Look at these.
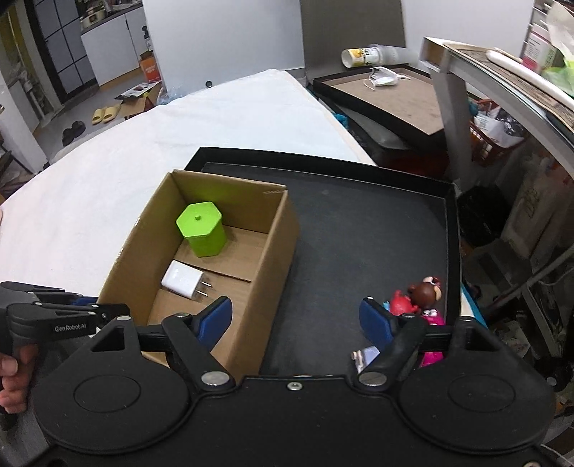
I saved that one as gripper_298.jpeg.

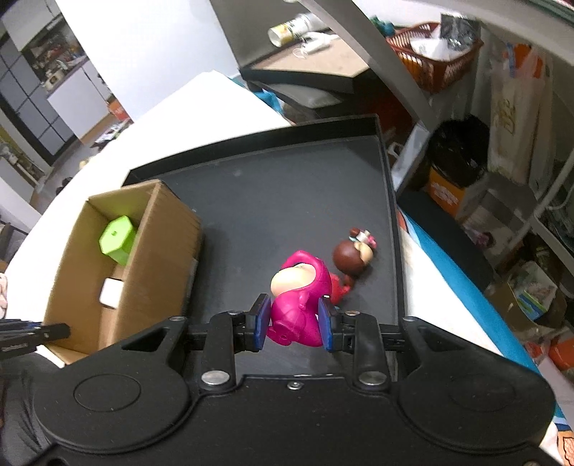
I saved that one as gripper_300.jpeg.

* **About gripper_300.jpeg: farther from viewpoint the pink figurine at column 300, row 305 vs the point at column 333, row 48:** The point at column 333, row 48.
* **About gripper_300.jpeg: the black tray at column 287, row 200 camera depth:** 12.3 inches.
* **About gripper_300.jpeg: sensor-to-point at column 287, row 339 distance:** 5.3 inches.
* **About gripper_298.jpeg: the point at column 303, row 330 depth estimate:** 11.9 inches.
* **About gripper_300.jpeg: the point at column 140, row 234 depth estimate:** 8.5 inches.
